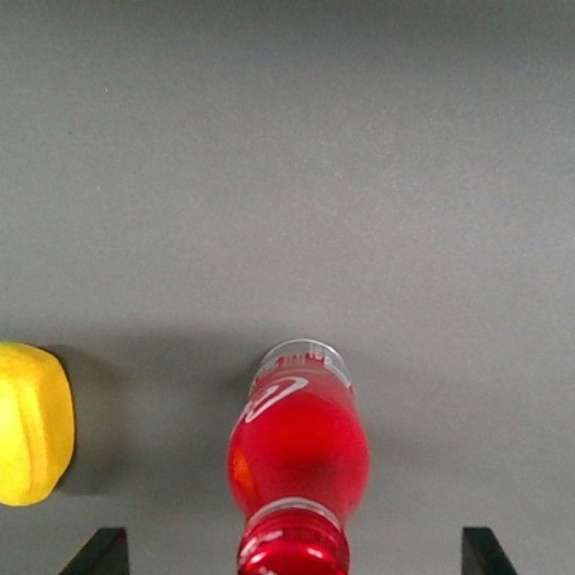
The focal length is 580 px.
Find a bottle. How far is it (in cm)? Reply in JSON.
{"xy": [298, 464], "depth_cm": 16.7}
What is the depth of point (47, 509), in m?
0.314
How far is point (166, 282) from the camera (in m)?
0.294
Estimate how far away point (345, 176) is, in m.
0.288
